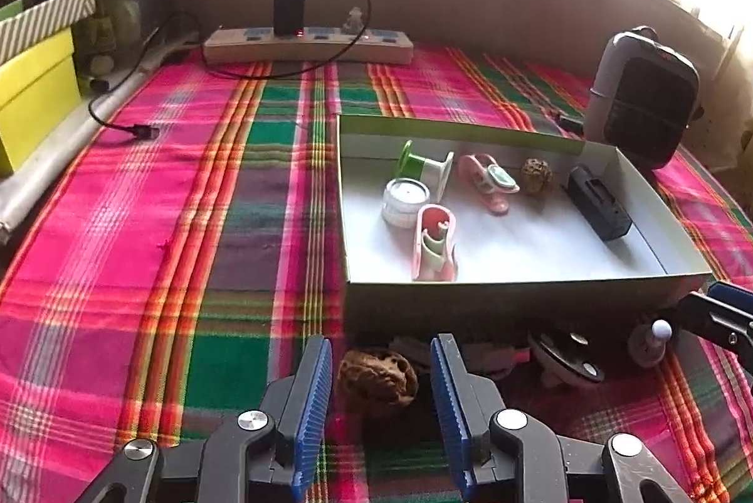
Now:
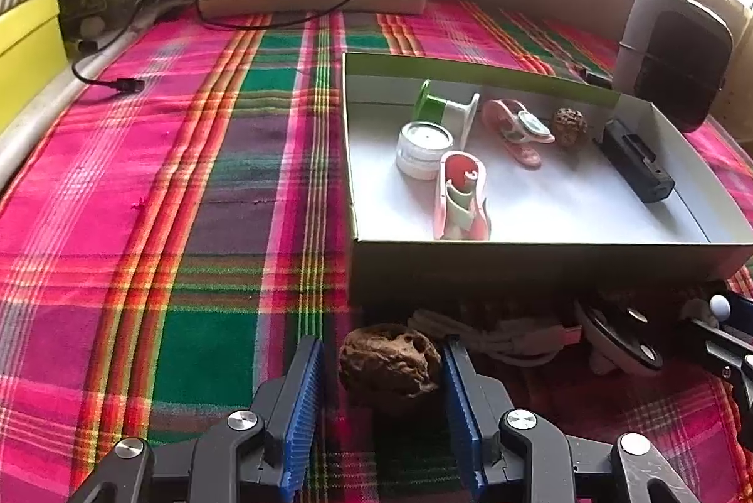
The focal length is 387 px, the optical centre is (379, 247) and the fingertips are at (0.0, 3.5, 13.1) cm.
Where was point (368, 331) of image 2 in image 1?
[362, 351]
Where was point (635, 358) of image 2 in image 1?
[578, 375]
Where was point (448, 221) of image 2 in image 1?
[423, 264]
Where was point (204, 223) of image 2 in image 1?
[222, 263]
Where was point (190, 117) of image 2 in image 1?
[204, 167]
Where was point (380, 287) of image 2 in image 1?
[367, 320]
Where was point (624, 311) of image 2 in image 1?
[568, 335]
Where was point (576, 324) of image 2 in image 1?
[525, 347]
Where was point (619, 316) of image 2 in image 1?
[567, 340]
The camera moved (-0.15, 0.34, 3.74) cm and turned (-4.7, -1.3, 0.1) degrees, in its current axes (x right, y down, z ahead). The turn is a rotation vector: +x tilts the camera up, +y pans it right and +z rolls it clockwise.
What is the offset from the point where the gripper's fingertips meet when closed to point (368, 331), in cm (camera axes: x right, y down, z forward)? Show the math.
Match in image 1: (362, 351)
Lens distortion: too large to triangulate
Depth ≈ 11.4 cm
Right of the camera = (x - centre x) × depth / focal length = (368 - 379) × 11.4 / 387 = -0.3 cm
Down from the camera = (y - centre y) × depth / focal length = (331 - 247) × 11.4 / 387 = 2.5 cm
From the fingertips = (right, down, depth) - fingertips = (-0.3, 2.5, 11.4) - (0.0, 3.5, 13.1) = (-0.3, -1.0, -1.7) cm
Between the fingers? maybe
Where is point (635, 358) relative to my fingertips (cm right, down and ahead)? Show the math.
Match in image 1: (578, 375)
Lens distortion: too large to triangulate
Depth ≈ 11.1 cm
Right of the camera ≈ 9.0 cm
Down from the camera ≈ 3.9 cm
From the fingertips = (right, down, depth) - fingertips = (9.0, 3.9, 11.1) - (0.0, 3.5, 13.1) = (9.0, 0.4, -2.0) cm
Between the fingers? no
